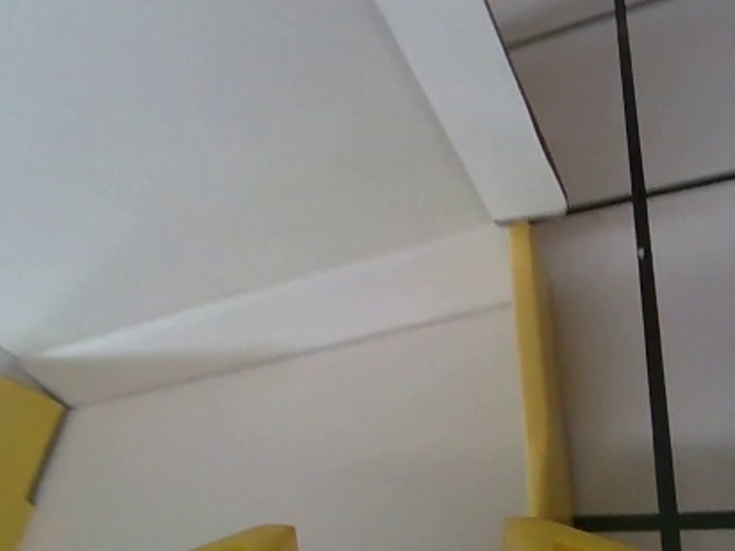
What's the depth to the yellow strip at [537, 384] (cm)? Write numbers in words.
sixteen centimetres
How far off is the spot at pixel [307, 88] from whoever took this picture (cm)? Write numbers in words.
sixteen centimetres
What's the camera's distance to the spot at pixel [54, 432] (cm)? Write numbers in words.
twenty-eight centimetres
How far off is the spot at pixel [703, 373] from whoever took this picture (cm)? Write numbers in words.
seventeen centimetres
In this picture, how far from the camera is the spot at pixel [239, 282] (cm)? Write numbers in words.
twenty-two centimetres
